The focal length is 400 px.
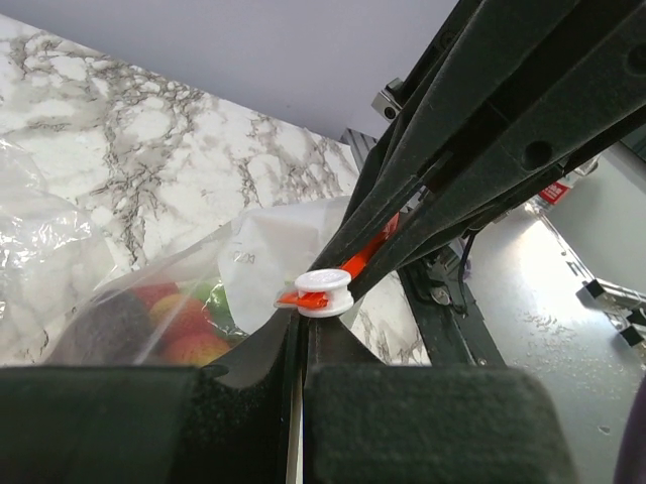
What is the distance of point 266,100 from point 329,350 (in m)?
0.658

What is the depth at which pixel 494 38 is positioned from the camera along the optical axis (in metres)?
0.110

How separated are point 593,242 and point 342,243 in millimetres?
2608

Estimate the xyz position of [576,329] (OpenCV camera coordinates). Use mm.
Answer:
(419, 137, 656)

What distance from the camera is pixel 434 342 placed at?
0.462 m

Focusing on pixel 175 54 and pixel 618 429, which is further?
pixel 175 54

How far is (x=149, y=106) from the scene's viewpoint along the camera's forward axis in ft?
1.694

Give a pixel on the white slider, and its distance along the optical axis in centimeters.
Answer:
(328, 291), 10.8 centimeters

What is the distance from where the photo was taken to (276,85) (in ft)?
2.169

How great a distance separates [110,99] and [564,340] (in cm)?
73.0

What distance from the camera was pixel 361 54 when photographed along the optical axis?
65.5 cm

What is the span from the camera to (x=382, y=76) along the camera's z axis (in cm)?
69.1

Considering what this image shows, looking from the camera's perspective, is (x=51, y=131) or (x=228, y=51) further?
(x=228, y=51)

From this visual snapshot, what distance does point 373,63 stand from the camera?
669 millimetres

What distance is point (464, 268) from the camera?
605mm

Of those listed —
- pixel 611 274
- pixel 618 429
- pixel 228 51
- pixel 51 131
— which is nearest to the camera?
pixel 51 131

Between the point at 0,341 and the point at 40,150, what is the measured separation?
208 mm

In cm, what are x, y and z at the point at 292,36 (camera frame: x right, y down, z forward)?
(-5.4, -32.9, 61.4)
